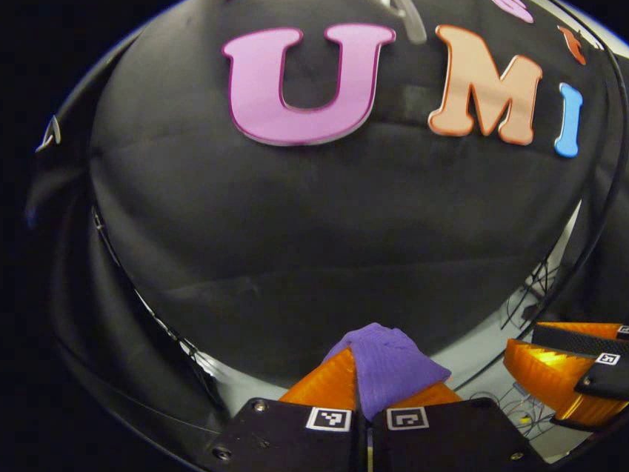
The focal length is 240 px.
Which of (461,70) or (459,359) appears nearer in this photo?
(461,70)

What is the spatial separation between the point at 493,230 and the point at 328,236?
0.40 meters

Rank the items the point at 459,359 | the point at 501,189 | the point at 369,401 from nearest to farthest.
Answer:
the point at 369,401
the point at 501,189
the point at 459,359

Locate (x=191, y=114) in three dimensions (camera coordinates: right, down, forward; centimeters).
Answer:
(-23.9, -24.2, 33.3)

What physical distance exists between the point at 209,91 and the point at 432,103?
1.326 feet

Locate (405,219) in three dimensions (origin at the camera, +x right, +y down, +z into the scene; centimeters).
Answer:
(18.4, -3.9, 45.5)

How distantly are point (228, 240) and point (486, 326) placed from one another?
1.25 metres

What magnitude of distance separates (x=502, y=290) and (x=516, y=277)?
0.07 m

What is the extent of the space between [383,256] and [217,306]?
41.5 cm

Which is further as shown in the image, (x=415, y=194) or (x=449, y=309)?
(x=449, y=309)

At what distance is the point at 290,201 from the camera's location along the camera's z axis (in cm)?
43.9

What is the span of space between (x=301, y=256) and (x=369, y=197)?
0.635 ft

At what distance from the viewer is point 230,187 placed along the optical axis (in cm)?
41.2

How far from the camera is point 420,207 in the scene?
0.44 meters

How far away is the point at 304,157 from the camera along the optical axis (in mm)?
399

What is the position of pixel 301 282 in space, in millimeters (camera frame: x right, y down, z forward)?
(-33, 118, 525)

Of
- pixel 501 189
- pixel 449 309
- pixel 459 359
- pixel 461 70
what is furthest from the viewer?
pixel 459 359

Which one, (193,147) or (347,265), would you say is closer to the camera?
(193,147)

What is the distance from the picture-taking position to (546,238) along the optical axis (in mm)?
463

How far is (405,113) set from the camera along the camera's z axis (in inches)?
13.53

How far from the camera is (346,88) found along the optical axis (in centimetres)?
32.8

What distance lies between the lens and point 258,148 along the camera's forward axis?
0.39m

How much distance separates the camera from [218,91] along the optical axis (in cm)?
32.5
